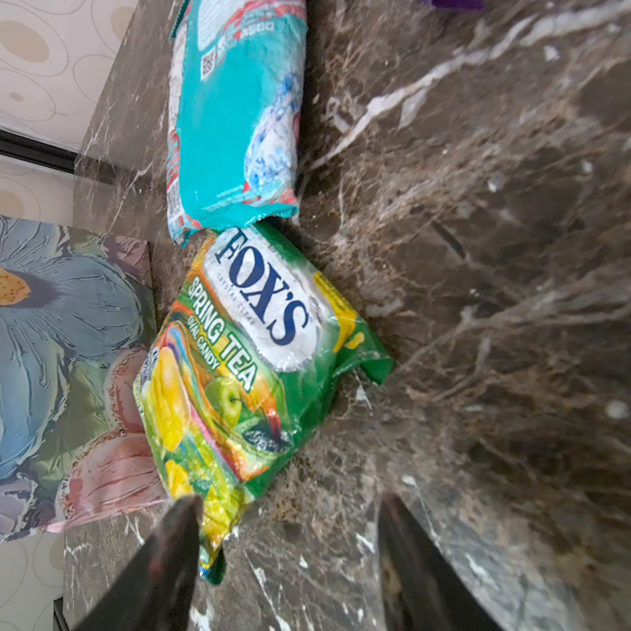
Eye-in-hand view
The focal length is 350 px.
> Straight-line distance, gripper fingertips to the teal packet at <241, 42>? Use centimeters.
roughly 17.3 centimeters
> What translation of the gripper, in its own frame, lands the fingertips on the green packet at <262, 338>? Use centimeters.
0.9 centimeters left, 1.0 centimeters up, 7.0 centimeters forward
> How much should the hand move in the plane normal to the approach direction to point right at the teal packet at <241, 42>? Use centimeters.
1.8 centimeters left, 11.7 centimeters up
